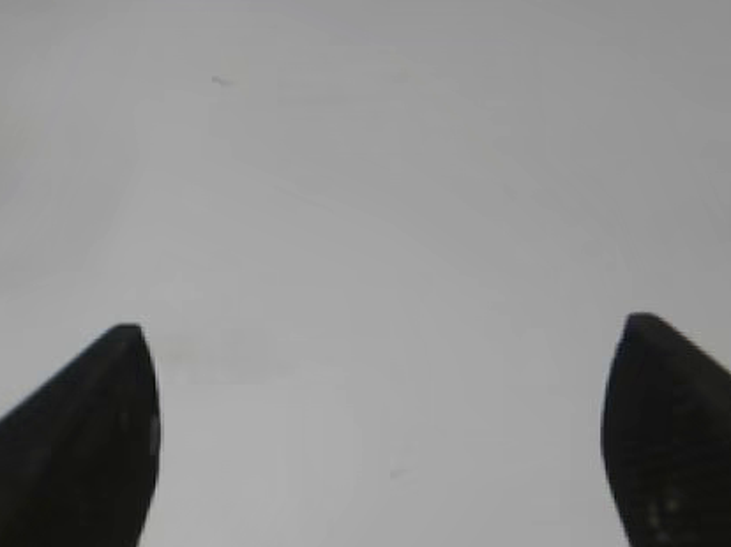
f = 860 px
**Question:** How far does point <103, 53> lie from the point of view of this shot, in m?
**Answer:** About 0.46m

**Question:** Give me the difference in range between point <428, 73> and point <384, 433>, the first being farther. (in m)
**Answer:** About 0.11m

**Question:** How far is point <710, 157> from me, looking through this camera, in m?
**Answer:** About 0.41m

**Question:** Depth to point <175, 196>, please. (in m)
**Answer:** About 0.41m

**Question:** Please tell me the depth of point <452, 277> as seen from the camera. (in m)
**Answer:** About 0.38m

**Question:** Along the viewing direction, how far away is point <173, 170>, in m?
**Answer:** About 0.42m

